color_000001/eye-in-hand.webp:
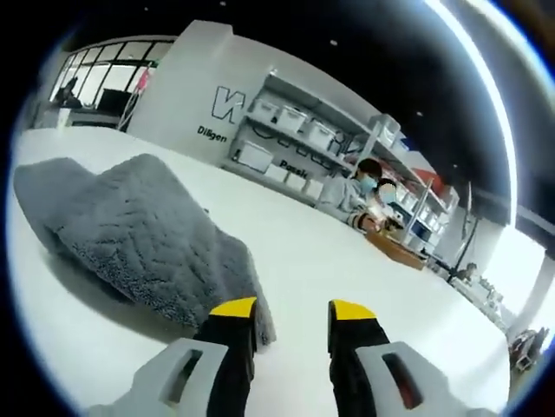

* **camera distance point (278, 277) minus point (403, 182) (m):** -2.81
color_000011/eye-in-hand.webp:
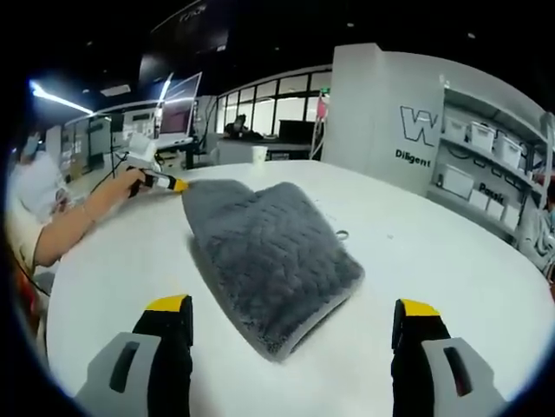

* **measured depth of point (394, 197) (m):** 0.62
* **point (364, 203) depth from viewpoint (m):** 0.51
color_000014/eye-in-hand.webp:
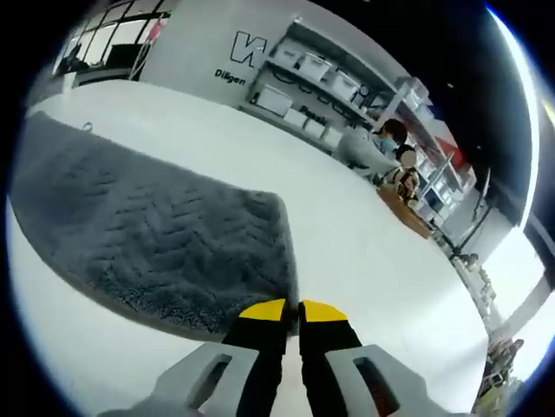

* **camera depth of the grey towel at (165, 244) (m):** 0.11
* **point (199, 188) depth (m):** 0.18
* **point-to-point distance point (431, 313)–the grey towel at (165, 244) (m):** 0.44
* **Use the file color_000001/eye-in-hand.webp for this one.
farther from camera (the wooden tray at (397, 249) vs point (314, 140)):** point (314, 140)
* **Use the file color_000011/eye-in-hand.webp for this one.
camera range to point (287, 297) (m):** 0.15
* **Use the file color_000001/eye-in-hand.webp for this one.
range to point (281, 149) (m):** 2.46
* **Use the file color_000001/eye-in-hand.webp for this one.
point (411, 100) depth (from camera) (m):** 1.81
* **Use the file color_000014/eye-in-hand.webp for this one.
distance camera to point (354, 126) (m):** 2.36
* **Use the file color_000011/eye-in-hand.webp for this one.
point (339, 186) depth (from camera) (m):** 0.65
